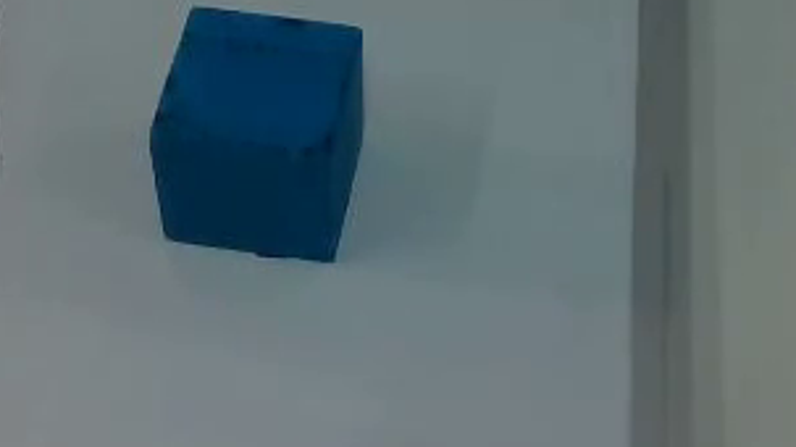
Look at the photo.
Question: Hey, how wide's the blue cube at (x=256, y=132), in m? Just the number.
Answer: 0.058

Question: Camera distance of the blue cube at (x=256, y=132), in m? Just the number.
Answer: 0.418

